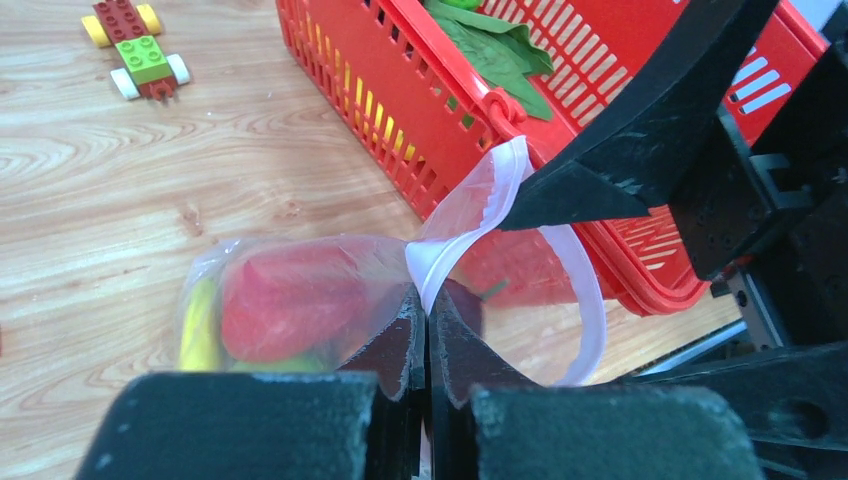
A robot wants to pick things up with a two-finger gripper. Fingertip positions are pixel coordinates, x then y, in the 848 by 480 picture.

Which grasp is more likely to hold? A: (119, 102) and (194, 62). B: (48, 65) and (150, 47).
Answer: A

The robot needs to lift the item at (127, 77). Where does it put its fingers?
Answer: [[113, 95], [192, 62]]

